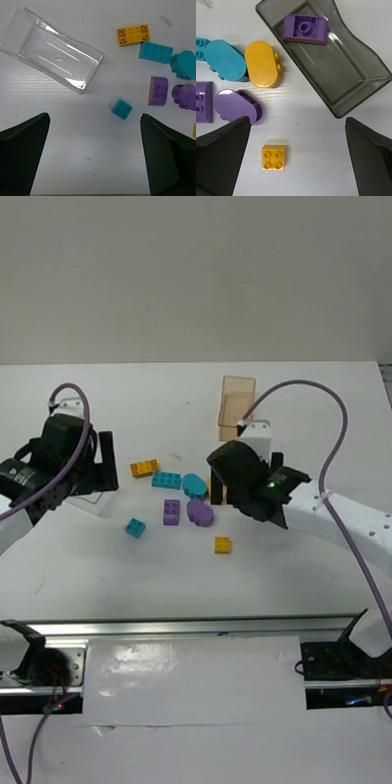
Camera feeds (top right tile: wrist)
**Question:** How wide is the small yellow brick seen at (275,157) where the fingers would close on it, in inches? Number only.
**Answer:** 1.3

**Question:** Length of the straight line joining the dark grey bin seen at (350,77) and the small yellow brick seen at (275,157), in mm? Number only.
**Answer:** 158

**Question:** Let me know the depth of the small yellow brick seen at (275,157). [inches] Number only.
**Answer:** 9.9

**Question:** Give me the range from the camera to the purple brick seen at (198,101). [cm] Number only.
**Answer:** 25.0

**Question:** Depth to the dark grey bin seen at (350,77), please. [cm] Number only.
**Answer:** 26.3

